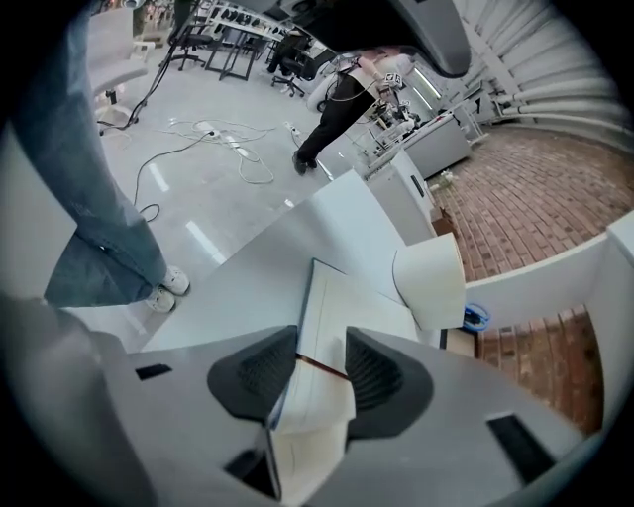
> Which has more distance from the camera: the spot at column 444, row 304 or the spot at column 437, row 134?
That's the spot at column 437, row 134.
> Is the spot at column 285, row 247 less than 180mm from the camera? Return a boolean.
True
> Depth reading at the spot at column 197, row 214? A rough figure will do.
I'd say 709mm.
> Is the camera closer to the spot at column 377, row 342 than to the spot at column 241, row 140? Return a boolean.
True
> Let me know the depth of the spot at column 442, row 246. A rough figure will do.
Depth: 184mm.
